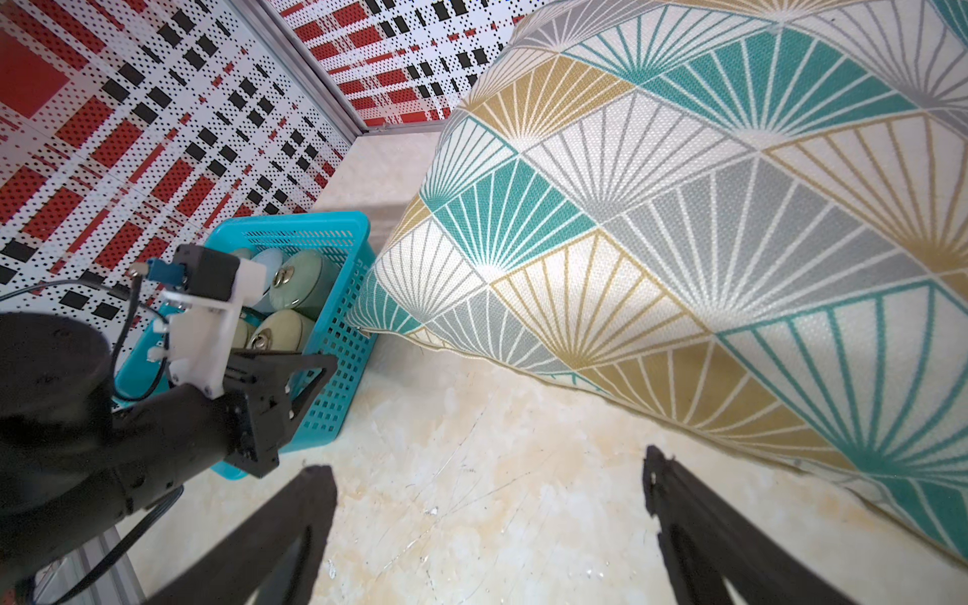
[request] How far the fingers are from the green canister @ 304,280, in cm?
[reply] It's 37.2 cm.
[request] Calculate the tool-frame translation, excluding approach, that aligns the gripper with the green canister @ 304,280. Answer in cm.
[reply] It's 21.4 cm left and 7.0 cm down in the gripper's frame.
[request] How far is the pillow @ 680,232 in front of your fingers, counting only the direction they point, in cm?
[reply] 9.5 cm along the approach axis.
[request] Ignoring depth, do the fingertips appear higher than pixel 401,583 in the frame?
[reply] Yes.
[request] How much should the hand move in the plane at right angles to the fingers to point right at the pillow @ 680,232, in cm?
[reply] 9.1 cm right and 4.3 cm up, roughly.
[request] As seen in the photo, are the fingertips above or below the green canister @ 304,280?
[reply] The fingertips appear below the green canister @ 304,280 in the photo.
